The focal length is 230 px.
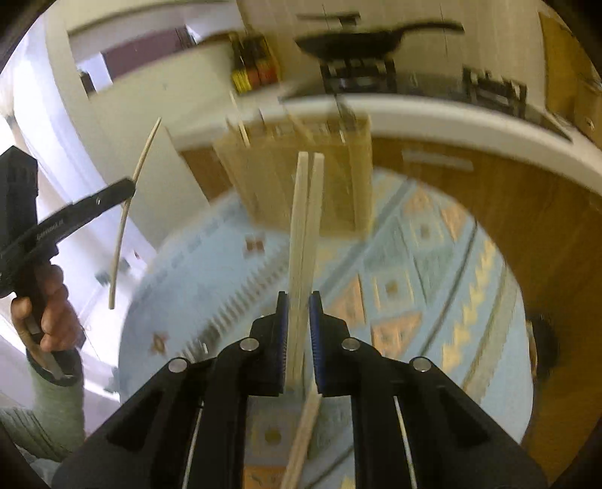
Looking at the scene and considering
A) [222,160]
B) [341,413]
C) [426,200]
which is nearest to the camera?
[341,413]

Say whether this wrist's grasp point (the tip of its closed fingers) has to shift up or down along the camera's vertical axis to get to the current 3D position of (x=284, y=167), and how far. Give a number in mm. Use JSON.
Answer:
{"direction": "up", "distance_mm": 120}

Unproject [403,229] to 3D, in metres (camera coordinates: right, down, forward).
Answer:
(0.141, -0.021, 0.292)

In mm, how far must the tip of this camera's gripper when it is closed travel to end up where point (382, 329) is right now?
132

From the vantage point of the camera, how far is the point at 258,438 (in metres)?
0.166

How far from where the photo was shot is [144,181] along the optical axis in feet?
1.740

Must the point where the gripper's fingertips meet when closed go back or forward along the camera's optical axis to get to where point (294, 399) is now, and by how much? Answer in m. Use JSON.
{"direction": "forward", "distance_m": 0.061}

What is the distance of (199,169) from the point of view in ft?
2.143

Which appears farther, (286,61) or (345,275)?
(286,61)

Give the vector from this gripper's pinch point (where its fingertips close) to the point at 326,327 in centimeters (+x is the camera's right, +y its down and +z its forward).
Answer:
(1.0, -0.3, -4.1)

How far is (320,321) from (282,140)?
0.185 m

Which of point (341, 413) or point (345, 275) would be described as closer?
point (341, 413)

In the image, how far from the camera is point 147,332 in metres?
0.274

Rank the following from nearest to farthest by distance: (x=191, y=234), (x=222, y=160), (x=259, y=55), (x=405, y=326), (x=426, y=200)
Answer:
1. (x=405, y=326)
2. (x=222, y=160)
3. (x=426, y=200)
4. (x=191, y=234)
5. (x=259, y=55)

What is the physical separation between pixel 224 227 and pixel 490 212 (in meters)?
0.544

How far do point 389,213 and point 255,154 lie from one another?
0.202 m

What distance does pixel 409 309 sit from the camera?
0.729 ft

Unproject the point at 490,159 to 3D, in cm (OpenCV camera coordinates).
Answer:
(34.9, -15.6, 29.4)

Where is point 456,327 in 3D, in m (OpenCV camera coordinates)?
(0.167, 0.088, 0.192)

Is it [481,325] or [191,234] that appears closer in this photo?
[481,325]

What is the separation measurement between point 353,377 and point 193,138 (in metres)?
0.664

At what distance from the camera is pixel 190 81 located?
1.848 feet

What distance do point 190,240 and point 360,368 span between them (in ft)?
1.261

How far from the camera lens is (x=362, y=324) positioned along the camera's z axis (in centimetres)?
22.6

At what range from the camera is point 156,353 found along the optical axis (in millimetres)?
249

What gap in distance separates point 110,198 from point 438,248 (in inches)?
14.44

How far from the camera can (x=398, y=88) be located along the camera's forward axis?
0.403 metres
